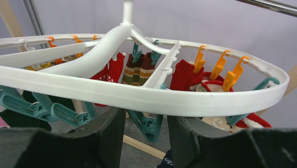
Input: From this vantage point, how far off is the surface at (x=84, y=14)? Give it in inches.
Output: Roughly 23.6 inches.
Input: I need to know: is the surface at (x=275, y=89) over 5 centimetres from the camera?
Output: yes
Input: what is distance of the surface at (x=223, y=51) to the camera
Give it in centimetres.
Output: 30.0 centimetres or so.
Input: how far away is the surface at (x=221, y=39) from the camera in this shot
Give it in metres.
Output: Around 0.444 metres.
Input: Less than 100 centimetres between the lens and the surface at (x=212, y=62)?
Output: yes
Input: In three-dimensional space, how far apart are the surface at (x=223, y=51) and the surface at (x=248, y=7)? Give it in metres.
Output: About 0.183 metres apart.
